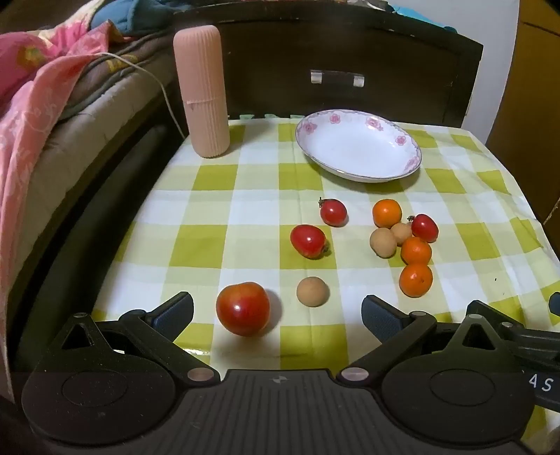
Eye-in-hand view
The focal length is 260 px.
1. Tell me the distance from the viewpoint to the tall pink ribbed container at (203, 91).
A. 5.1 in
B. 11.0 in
B
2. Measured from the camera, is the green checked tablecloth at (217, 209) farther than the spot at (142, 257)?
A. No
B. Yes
B
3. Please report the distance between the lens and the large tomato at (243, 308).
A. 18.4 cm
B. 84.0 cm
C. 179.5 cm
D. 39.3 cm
A
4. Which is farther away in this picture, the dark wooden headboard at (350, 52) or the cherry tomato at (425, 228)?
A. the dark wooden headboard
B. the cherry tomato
A
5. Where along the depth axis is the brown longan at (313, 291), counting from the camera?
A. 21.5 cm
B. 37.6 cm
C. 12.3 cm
A
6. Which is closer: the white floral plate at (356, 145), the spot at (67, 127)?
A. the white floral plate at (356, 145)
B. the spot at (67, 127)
B
